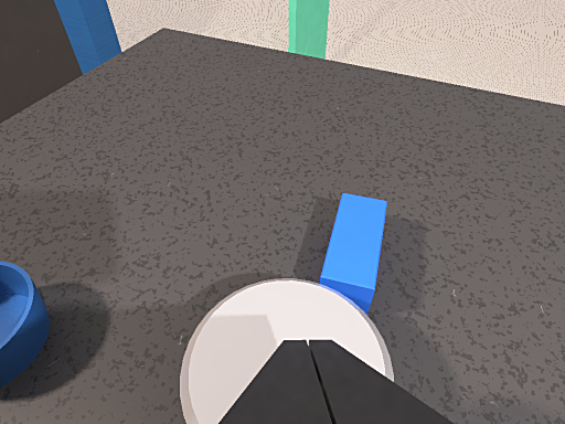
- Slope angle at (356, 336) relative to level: 0 degrees
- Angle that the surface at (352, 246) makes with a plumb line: 90 degrees
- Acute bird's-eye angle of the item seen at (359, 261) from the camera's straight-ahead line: 16 degrees
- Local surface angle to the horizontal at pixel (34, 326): 83 degrees
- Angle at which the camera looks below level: 46 degrees
